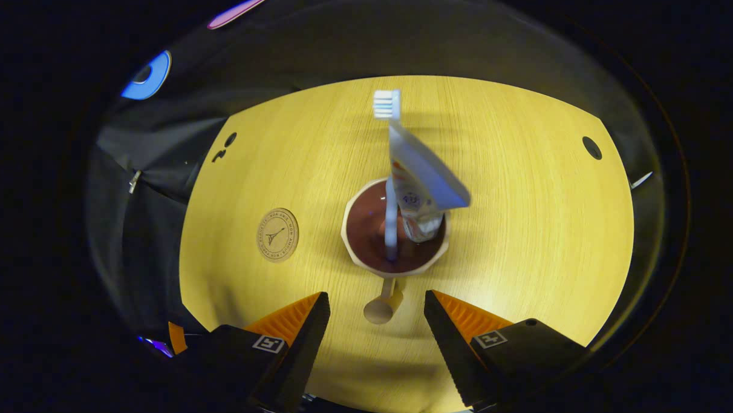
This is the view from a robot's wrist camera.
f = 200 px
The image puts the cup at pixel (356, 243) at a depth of 14.5 centimeters.
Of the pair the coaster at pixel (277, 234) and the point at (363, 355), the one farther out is the coaster at pixel (277, 234).
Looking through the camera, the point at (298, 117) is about 34.8 centimeters away.
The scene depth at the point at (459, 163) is 22.6 centimeters.
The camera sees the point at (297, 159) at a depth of 31.0 centimeters.
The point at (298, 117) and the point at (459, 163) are 32.5 centimeters apart.
